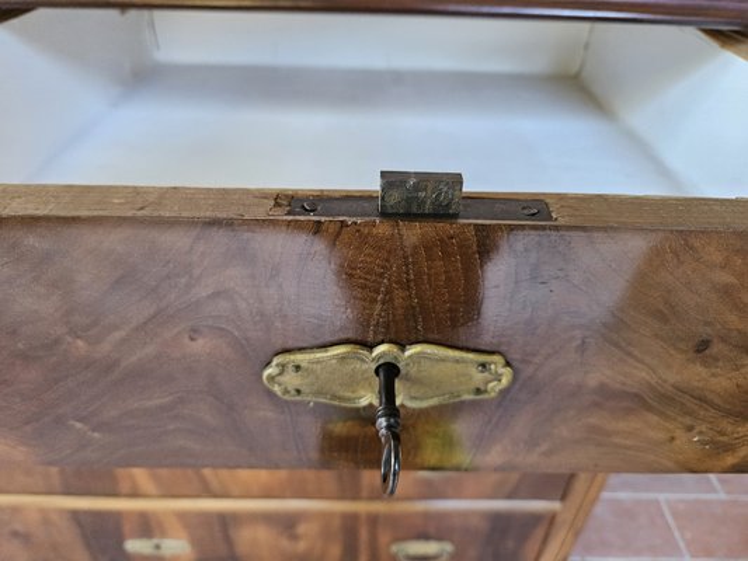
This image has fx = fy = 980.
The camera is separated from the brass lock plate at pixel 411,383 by 32.4 centimeters.
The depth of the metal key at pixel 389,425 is 30.9 centimeters.
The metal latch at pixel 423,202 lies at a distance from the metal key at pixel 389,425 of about 7.3 centimeters.
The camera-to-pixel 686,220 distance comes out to 29.3 centimeters.
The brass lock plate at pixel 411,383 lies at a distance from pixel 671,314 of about 8.6 centimeters.
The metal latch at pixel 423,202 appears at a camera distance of 28.8 centimeters.
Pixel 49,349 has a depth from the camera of 31.4 centimeters.
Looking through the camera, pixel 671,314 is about 30.7 centimeters away.
